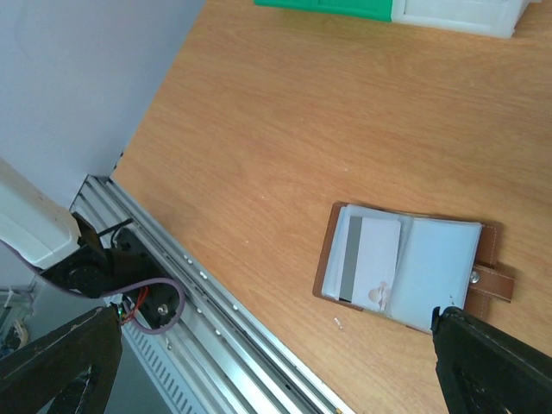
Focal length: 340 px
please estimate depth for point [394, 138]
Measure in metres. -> 0.359 m
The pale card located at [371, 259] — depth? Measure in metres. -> 0.328 m
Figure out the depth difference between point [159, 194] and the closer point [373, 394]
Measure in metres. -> 0.261 m
